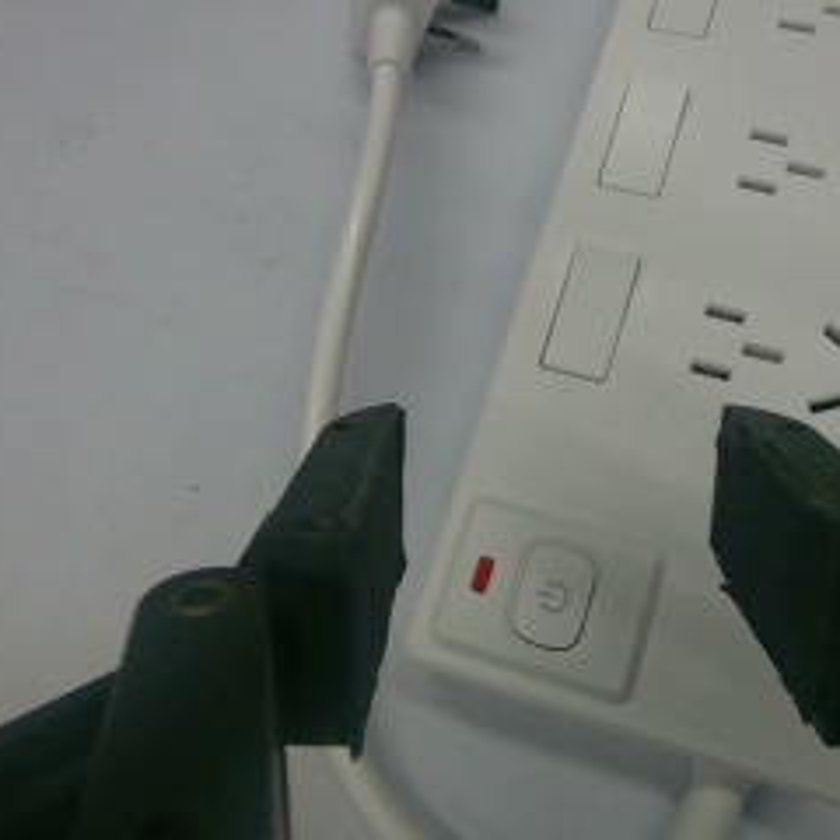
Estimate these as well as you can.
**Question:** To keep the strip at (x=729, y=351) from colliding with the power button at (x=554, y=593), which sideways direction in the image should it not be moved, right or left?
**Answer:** left

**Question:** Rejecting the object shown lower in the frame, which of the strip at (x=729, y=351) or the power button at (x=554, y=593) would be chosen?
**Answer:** the strip

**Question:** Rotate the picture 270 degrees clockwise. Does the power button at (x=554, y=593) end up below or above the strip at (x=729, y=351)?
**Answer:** below

